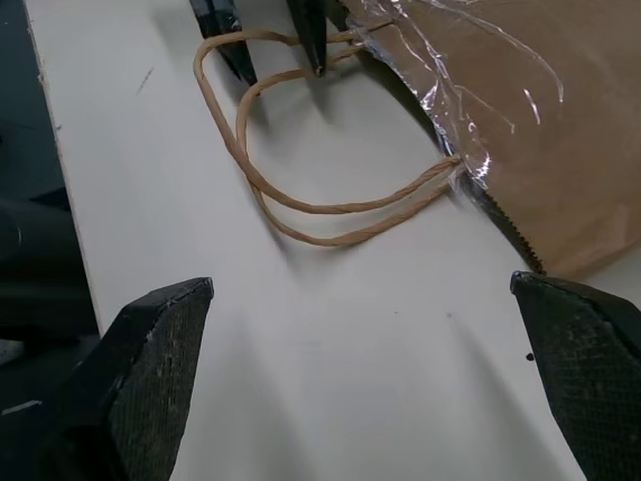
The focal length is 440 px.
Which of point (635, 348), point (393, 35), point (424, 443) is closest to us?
point (635, 348)

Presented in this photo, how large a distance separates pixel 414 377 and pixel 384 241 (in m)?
0.05

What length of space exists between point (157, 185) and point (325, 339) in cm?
8.8

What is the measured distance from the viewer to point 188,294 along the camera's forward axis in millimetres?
89

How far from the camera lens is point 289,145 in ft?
0.59

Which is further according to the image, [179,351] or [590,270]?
[590,270]

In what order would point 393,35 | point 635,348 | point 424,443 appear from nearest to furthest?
1. point 635,348
2. point 424,443
3. point 393,35

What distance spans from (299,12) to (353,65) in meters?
0.04

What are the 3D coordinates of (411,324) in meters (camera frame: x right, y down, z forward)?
(0.031, 0.029, 0.151)

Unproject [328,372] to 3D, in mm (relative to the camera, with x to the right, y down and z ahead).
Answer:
(3, 43, 143)

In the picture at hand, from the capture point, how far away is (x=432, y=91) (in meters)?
0.18

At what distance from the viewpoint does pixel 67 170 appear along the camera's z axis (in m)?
0.17

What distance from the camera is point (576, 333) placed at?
0.257 feet

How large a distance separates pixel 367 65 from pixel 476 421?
0.493 ft

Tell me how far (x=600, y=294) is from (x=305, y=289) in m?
0.09

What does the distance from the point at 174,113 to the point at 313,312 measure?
0.10 m

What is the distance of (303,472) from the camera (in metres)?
0.13

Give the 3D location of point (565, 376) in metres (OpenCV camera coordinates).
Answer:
(0.046, 0.025, 0.082)

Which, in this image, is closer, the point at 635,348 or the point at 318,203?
the point at 635,348

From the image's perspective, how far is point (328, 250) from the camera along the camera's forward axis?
0.16 m

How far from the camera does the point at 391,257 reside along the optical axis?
16.1 centimetres

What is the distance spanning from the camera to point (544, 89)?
0.16m

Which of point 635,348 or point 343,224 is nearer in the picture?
point 635,348
